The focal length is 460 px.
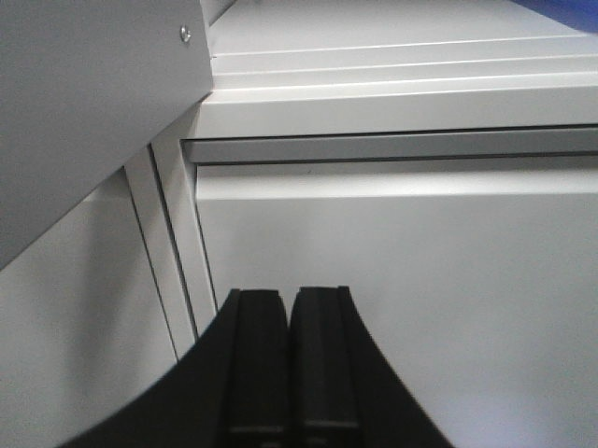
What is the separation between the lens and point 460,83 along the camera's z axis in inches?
10.59

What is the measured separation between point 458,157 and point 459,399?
21.9 centimetres

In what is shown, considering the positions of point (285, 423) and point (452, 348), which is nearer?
point (285, 423)

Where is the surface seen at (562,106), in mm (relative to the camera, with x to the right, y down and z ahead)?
(155, -54, 262)

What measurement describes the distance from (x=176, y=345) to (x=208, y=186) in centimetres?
15.7

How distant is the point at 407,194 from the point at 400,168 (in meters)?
0.019

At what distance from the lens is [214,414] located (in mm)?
68

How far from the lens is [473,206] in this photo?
29.5cm

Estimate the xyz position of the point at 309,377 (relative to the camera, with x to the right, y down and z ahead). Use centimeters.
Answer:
(0.4, 3.1, 8.2)

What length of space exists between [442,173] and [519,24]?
165 millimetres

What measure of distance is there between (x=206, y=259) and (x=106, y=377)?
17.3 centimetres

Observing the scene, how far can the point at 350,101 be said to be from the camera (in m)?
0.270

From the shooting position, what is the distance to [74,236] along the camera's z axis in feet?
1.110

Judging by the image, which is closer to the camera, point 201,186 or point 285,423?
point 285,423

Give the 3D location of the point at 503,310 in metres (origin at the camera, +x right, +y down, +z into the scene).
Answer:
(0.156, 0.078, 0.335)

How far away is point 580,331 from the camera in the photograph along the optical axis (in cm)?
33.9

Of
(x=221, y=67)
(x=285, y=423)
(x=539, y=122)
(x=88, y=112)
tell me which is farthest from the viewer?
(x=221, y=67)

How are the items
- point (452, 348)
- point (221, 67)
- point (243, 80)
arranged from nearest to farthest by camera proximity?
point (243, 80)
point (221, 67)
point (452, 348)

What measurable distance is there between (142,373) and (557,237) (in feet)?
1.145

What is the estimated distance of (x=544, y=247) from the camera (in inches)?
12.00

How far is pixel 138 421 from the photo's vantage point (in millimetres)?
67

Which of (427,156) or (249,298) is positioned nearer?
(249,298)

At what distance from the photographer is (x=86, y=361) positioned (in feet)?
1.345
